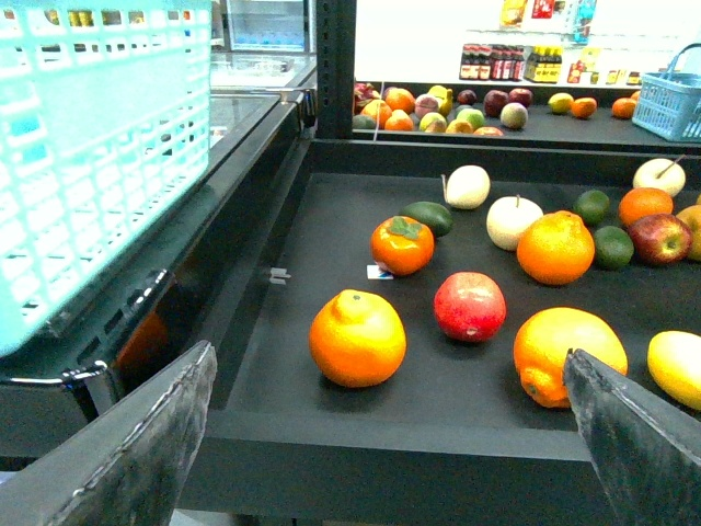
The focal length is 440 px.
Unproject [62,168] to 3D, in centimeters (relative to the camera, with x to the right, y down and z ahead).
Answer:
(-15.9, -5.5, 24.0)

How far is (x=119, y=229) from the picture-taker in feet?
1.017

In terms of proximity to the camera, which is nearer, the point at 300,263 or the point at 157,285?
the point at 157,285

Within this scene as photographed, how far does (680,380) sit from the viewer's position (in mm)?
412

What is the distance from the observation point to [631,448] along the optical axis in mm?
79

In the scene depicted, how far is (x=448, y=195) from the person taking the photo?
82.1 centimetres

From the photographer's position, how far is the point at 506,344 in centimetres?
50.3

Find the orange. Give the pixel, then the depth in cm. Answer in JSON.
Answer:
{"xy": [358, 338], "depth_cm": 40.1}

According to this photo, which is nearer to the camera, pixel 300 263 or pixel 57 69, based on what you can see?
pixel 57 69

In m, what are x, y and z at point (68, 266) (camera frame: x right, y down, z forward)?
(-0.166, -0.001, 0.255)

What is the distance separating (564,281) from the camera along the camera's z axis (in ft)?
1.955

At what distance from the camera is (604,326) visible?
41.4 cm

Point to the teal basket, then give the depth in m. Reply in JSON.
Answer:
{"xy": [100, 143], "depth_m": 0.274}

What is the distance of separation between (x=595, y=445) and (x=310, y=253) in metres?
0.610

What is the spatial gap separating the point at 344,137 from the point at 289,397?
100.0cm

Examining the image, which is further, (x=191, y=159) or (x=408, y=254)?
(x=408, y=254)

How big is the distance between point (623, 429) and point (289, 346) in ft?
1.412

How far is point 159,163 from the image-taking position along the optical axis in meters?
0.360

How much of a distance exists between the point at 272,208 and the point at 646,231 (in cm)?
56.9
